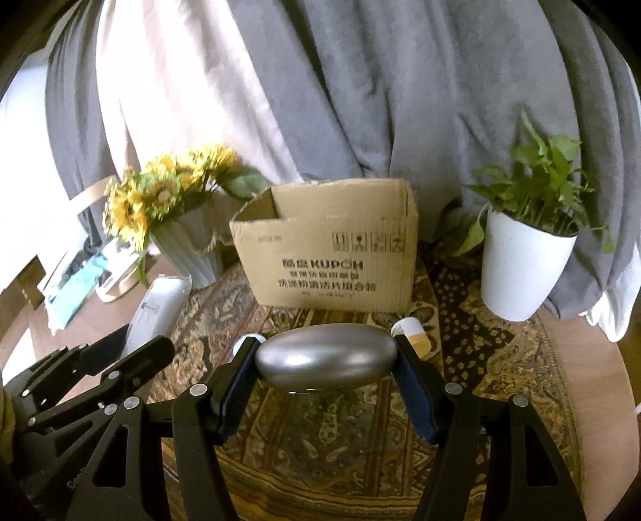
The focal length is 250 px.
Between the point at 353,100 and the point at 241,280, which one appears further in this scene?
the point at 241,280

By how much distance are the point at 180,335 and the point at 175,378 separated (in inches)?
3.39

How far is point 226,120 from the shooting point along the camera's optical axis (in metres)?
0.361

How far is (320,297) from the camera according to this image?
0.338 m

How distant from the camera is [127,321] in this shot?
39.8 cm

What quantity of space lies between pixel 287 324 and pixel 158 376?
218 mm

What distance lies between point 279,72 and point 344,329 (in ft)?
1.298

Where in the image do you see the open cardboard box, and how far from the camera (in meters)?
[333, 261], 0.293 meters

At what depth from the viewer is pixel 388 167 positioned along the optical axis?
377 millimetres

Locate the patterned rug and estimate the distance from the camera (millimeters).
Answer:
[361, 461], 185 millimeters

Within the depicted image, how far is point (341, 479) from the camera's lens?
171 millimetres

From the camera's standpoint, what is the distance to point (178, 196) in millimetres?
286

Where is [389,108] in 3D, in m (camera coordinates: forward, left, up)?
(0.315, -0.102, 0.263)

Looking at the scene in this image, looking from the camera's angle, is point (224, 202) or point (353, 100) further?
point (224, 202)

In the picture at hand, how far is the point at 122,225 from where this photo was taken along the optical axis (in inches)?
11.29

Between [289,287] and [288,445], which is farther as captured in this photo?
[289,287]

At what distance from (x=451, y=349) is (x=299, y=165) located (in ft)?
1.438

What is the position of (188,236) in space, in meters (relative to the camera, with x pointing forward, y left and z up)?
(0.367, 0.230, 0.065)

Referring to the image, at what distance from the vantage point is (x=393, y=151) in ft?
1.101
